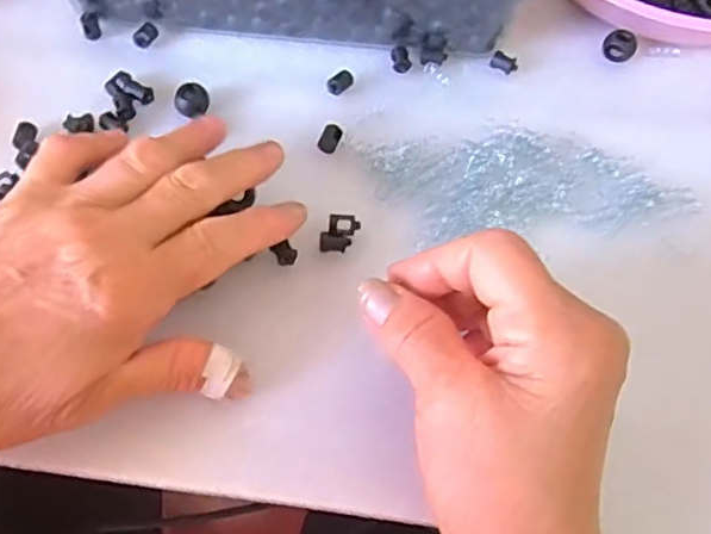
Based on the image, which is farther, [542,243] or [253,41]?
[253,41]

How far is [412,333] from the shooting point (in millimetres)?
241

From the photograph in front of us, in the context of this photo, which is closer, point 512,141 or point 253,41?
point 512,141

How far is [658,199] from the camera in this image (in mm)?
345

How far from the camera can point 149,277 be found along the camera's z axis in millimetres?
244

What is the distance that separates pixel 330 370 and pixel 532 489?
110 millimetres

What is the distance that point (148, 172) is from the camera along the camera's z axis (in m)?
0.267

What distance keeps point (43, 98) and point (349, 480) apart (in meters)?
0.264

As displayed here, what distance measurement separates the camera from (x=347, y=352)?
299 millimetres

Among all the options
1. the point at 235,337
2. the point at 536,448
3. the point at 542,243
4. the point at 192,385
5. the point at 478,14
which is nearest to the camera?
the point at 536,448

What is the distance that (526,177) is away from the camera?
0.347m

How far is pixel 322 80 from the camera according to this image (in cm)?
38.0

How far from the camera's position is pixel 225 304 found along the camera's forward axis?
30.0cm

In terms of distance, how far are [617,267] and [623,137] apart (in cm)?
8.2

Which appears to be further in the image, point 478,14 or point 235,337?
point 478,14

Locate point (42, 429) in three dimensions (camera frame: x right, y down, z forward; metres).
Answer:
(-0.107, 0.056, 0.232)

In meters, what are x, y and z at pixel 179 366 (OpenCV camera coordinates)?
(-0.067, 0.038, 0.261)

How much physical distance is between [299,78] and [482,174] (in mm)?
116

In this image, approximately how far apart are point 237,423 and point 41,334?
3.49 inches

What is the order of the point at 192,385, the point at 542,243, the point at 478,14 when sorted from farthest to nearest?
the point at 478,14 → the point at 542,243 → the point at 192,385

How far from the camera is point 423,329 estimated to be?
0.239m

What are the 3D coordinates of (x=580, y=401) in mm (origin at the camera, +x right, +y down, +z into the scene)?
(66, 39, 207)

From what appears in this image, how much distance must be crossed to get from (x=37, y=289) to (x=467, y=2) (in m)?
0.255
